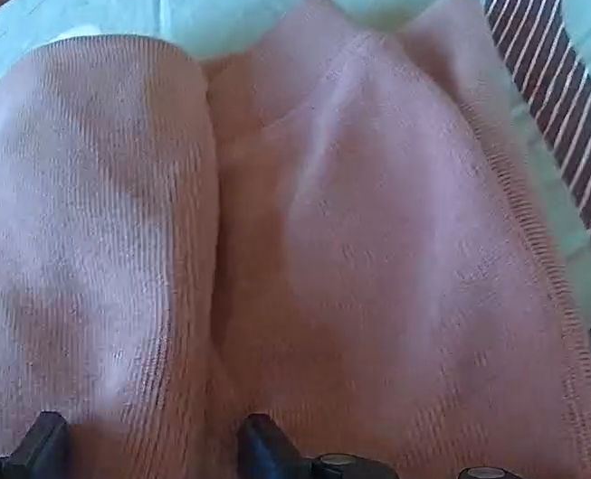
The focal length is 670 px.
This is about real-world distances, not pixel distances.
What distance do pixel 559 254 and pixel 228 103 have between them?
0.123 m

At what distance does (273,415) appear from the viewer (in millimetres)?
140

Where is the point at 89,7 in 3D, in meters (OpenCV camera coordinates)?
(-0.119, -0.141, 0.375)

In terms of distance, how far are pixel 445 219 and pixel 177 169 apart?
0.221ft

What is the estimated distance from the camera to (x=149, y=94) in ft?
0.622

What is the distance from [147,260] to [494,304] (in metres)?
0.078

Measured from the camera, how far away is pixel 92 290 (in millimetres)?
152

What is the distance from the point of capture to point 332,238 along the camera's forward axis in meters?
0.168

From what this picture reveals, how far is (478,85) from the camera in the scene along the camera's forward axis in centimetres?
19.3

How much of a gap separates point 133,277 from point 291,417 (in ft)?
0.155

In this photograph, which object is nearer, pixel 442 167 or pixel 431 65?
pixel 442 167

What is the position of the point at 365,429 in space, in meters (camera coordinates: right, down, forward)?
(0.015, 0.037, 0.131)

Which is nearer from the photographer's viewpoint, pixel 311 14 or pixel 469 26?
pixel 469 26

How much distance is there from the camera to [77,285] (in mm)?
154

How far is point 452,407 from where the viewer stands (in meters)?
0.127

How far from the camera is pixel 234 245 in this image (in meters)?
0.172

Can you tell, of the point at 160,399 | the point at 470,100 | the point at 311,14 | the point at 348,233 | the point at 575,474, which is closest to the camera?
the point at 575,474

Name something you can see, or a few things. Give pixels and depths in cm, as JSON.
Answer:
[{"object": "garment", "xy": [157, 220], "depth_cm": 15.7}]
